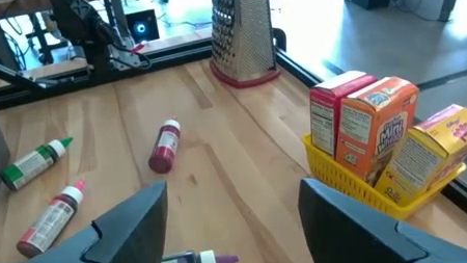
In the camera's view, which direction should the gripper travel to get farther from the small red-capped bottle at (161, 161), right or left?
right
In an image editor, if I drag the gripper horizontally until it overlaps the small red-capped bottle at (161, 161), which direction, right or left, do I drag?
left
